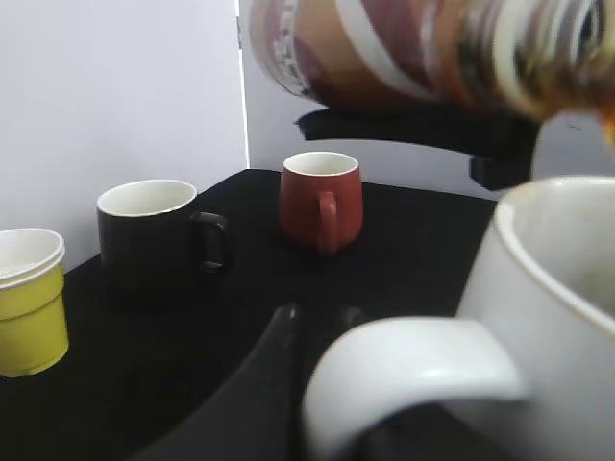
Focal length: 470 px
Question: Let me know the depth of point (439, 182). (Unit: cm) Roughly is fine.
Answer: Its depth is about 64 centimetres.

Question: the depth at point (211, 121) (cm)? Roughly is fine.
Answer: Roughly 65 centimetres from the viewpoint.

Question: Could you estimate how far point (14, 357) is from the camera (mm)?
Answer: I'd estimate 324 millimetres.

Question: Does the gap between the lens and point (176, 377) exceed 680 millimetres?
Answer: No.

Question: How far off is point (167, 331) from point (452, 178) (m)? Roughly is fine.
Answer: Best guess: 0.42 metres.

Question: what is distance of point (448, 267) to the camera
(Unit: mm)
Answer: 462 millimetres from the camera.

